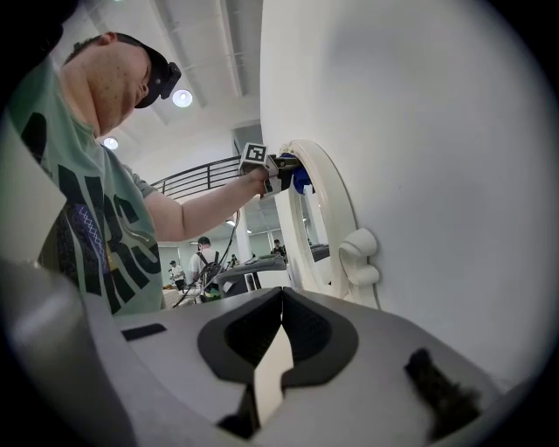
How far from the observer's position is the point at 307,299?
0.082 meters

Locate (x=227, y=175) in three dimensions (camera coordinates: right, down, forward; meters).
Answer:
(-1.410, -1.208, 3.224)

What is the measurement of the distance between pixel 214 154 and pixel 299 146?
165.63 inches

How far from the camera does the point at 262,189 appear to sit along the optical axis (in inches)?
14.32

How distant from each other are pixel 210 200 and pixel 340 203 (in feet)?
1.101

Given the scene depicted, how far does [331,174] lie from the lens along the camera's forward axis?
23.3 centimetres

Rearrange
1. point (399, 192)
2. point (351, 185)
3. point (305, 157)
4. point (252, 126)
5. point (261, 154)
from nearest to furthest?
point (399, 192)
point (351, 185)
point (305, 157)
point (261, 154)
point (252, 126)

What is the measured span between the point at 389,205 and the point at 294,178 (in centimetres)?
30.7

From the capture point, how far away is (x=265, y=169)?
1.134 feet

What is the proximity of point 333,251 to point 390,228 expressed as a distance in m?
0.102

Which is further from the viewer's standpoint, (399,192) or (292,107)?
(292,107)

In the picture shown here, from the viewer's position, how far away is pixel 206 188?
3.136 meters

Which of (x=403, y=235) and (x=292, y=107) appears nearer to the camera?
(x=403, y=235)

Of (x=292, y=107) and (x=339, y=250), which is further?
(x=292, y=107)

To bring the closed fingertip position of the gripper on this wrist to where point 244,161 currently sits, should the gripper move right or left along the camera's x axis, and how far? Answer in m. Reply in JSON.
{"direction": "left", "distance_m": 0.092}

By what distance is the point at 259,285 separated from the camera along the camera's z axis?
1.010 meters

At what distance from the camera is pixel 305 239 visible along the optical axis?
689mm

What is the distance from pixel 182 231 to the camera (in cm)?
35.6

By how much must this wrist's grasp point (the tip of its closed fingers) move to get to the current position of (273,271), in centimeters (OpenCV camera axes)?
(-5.6, 37.0, 96.4)

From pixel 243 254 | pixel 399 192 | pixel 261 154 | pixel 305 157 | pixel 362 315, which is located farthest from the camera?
pixel 243 254

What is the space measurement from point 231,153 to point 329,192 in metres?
4.169

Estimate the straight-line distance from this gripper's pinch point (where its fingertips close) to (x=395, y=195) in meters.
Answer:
0.161

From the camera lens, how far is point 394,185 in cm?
11.9

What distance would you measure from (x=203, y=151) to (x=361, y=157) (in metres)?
4.509

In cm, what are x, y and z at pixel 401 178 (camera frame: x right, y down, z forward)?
(12.7, -4.6, 10.7)

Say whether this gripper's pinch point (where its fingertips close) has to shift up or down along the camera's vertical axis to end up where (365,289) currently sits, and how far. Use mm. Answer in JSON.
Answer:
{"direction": "down", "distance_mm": 54}

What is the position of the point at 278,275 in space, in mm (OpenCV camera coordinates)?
(-26, 457, 1076)
